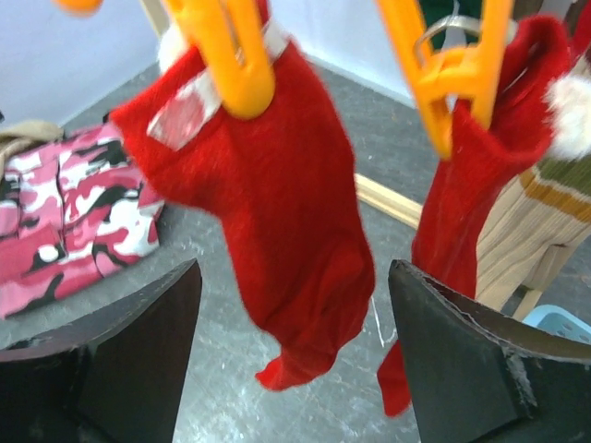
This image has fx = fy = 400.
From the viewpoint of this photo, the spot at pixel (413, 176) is 57.1 centimeters away.
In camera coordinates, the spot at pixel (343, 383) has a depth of 43.2 centimeters.
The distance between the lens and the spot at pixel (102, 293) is 56.0 centimeters.
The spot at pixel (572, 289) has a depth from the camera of 44.2 centimeters.
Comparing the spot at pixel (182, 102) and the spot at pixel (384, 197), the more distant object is the spot at pixel (384, 197).
